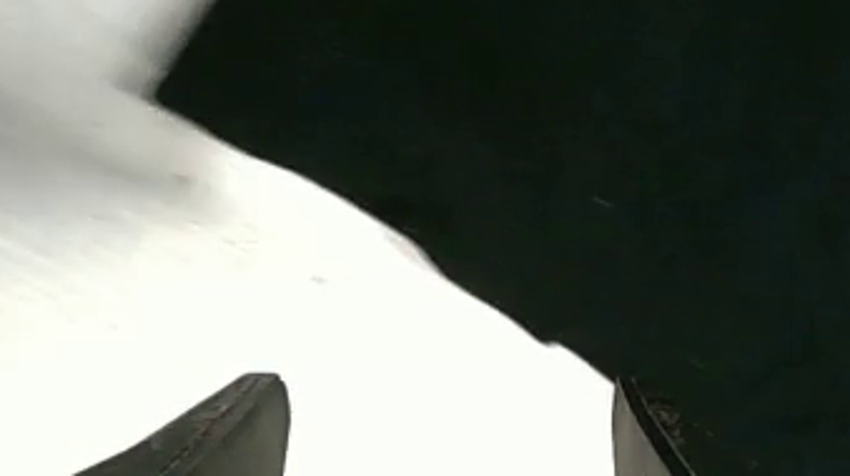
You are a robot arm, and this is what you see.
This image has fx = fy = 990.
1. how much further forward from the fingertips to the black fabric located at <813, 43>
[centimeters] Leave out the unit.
7.2
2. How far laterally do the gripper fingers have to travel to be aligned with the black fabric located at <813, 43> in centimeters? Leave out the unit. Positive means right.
6.8
